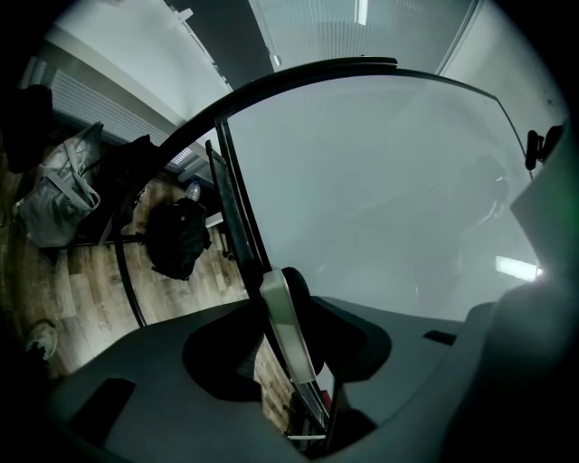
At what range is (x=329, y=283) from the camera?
134mm

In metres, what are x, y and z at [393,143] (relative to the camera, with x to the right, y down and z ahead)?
(0.118, -0.099, 0.116)

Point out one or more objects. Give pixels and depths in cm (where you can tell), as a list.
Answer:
- eraser (288, 335): 8.7 cm
- grey bag (59, 194)
- whiteboard (380, 198): 12.0 cm
- black backpack (176, 236): 53.1 cm

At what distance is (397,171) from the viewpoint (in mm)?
117

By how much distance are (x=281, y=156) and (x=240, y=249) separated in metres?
0.104

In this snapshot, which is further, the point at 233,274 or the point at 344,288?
the point at 233,274

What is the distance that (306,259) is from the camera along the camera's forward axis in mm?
131

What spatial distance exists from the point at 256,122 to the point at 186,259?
0.727m

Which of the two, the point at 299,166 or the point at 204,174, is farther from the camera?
the point at 204,174

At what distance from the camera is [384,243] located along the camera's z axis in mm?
121

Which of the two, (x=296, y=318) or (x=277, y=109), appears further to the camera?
(x=277, y=109)

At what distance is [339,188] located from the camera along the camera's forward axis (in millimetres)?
127

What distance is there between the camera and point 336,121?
0.413 feet

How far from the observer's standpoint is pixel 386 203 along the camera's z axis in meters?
0.119

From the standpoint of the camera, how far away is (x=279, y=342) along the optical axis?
88 millimetres

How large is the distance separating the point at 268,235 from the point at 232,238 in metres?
0.037

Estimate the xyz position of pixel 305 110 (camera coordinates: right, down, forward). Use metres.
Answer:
(0.020, -0.143, 0.131)

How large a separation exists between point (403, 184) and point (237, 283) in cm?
153.0
